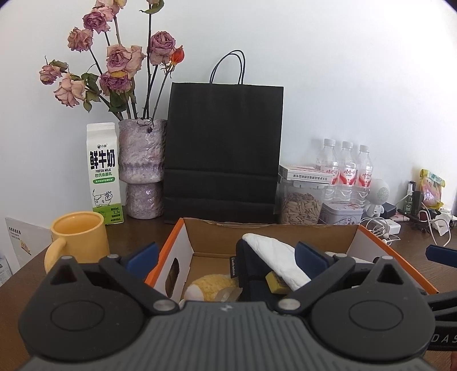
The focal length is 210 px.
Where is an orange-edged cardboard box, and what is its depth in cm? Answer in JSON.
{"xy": [175, 243], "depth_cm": 28.3}
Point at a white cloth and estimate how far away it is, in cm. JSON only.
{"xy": [274, 256], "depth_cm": 20.3}
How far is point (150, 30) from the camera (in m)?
0.308
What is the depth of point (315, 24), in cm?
46.5
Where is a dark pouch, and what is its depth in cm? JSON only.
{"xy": [245, 265], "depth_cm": 21.1}
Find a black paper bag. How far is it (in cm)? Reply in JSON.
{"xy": [223, 157], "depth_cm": 46.1}
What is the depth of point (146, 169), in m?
0.460
